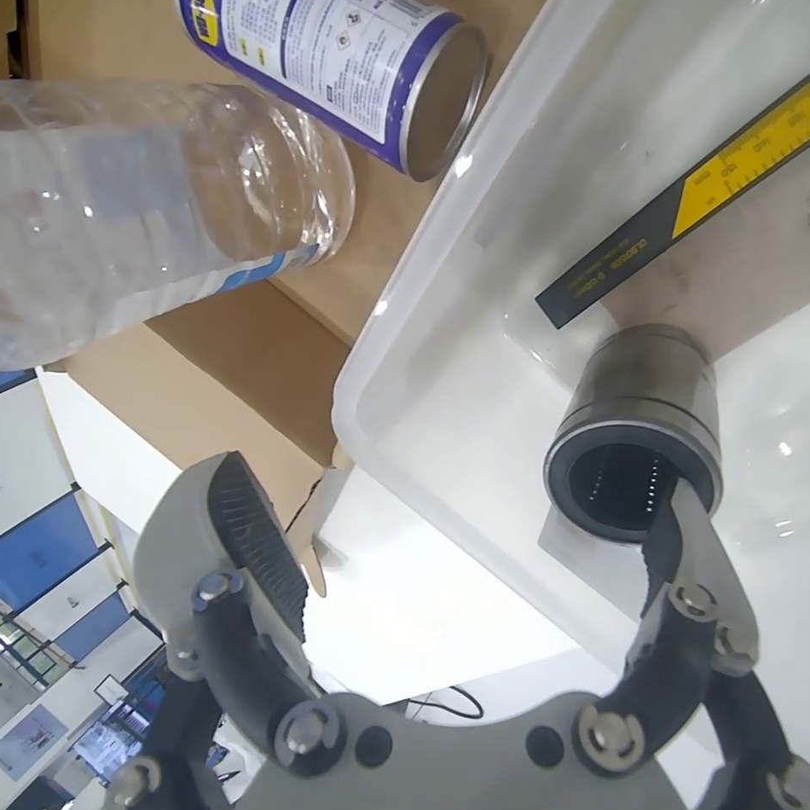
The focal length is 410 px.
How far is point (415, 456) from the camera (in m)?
0.127
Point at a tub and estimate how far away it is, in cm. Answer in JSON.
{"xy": [435, 247], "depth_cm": 7.8}
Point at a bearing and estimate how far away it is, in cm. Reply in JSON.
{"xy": [634, 417], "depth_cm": 11.4}
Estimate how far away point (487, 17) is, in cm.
12.0
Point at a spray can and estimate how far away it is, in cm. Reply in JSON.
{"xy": [329, 66], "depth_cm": 10.8}
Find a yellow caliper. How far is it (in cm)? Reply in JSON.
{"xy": [773, 153], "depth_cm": 10.9}
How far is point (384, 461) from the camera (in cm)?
11.9
